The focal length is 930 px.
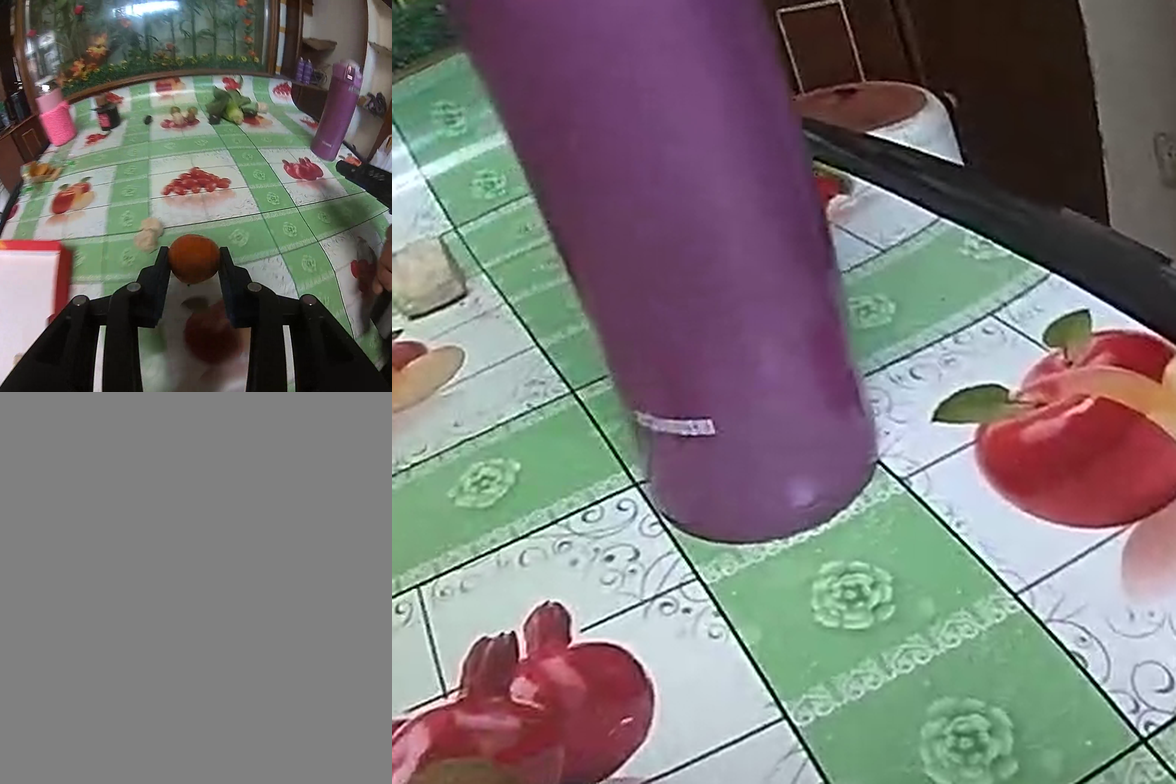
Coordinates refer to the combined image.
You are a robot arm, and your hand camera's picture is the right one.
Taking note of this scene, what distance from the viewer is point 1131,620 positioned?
18.6 cm

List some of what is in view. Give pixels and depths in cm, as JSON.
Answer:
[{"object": "tall purple flask", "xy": [616, 92], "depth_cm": 16.8}]

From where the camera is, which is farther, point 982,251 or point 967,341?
point 982,251

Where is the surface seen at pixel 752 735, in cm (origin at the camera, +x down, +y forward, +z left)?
(6.9, 18.0, 0.5)

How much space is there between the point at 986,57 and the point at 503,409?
4.198 ft

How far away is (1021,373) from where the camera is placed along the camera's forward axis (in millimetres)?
264

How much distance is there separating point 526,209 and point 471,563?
267 millimetres

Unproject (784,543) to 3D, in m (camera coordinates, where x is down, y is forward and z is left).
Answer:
(0.036, 0.226, 0.000)

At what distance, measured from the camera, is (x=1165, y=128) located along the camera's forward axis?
152.4 cm

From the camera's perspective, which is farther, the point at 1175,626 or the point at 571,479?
the point at 571,479

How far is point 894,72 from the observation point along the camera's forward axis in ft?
4.429

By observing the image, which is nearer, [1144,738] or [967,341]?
[1144,738]

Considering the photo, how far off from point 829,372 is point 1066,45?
1.476 m

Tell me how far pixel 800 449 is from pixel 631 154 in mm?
79

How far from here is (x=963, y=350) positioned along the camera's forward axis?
0.915ft

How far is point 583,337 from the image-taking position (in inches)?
13.30

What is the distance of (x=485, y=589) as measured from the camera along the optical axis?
0.232 meters

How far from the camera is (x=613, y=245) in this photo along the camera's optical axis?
0.190 m
